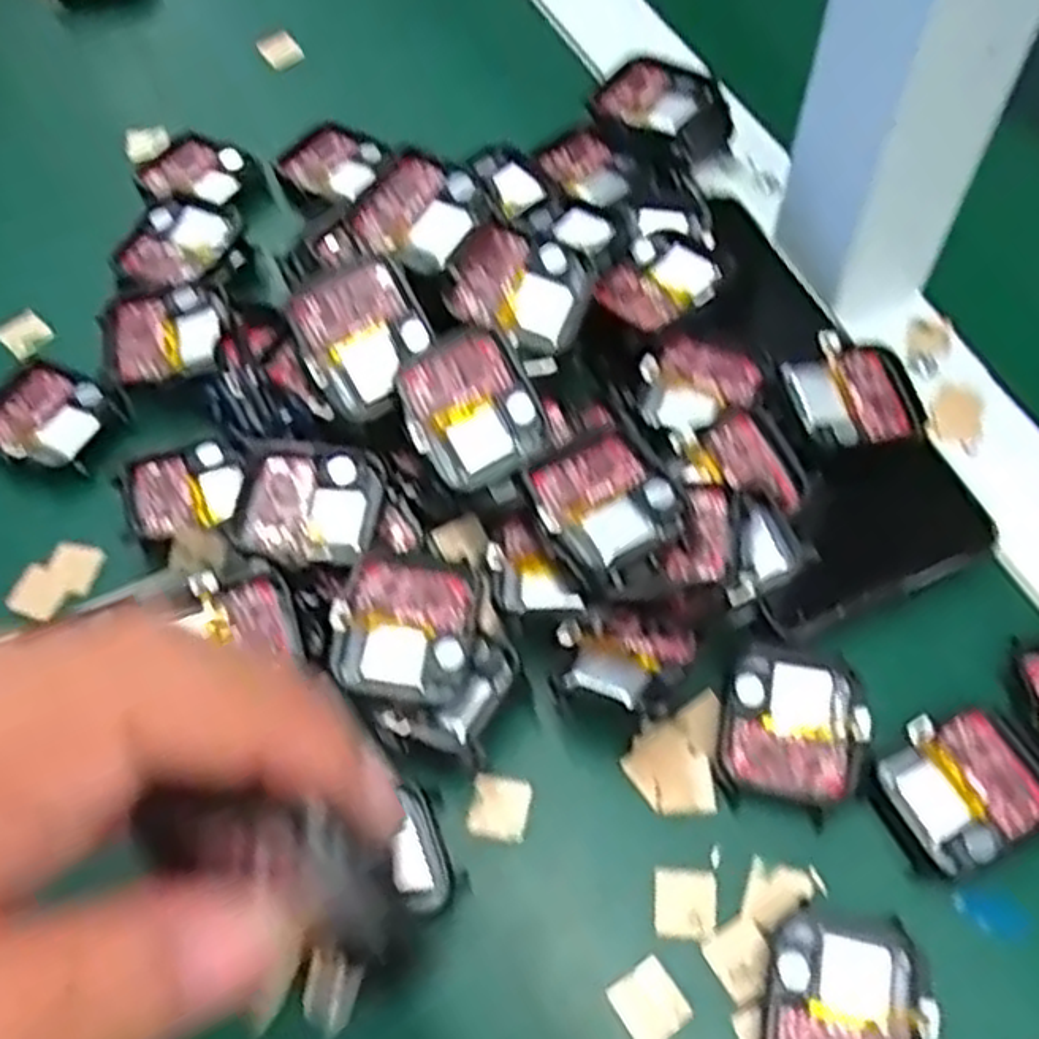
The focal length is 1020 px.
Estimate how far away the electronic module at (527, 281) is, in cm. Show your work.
Endpoints: (453, 253), (584, 318)
True span ≈ 4.4 cm
Span in the image = √((584 − 453)² + (318 − 253)²) = 146 px
Distance from the camera = focal length × true span / span in the image = 1020 × 4.4 / 146 = 30.7 cm
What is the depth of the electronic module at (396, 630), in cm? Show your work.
Endpoints: (406, 557), (406, 705)
True span ≈ 4.0 cm
Span in the image = 705 − 557 = 148 px
Distance from the camera = focal length × true span / span in the image = 1020 × 4.0 / 148 = 27.6 cm
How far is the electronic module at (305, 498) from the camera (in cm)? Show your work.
Endpoints: (238, 506), (383, 506)
True span ≈ 4.2 cm
Span in the image = 383 − 238 = 145 px
Distance from the camera = focal length × true span / span in the image = 1020 × 4.2 / 145 = 29.5 cm
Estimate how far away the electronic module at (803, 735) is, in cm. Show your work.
Endpoints: (722, 706), (870, 746)
True span ≈ 4.2 cm
Span in the image = √((870 − 722)² + (746 − 706)²) = 153 px
Distance from the camera = focal length × true span / span in the image = 1020 × 4.2 / 153 = 28.0 cm
